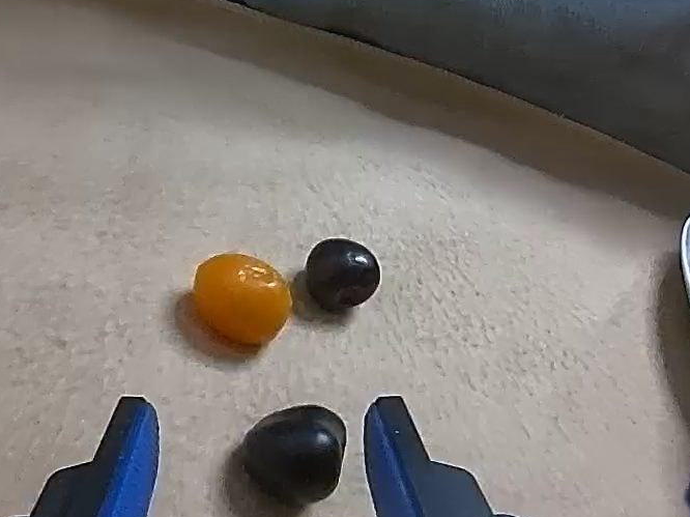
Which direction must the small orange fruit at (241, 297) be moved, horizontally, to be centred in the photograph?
right

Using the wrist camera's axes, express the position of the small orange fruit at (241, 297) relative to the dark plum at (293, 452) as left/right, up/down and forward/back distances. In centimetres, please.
left: 1.3 cm, up: 3.4 cm and forward: 2.8 cm

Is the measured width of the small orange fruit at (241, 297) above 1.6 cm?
yep

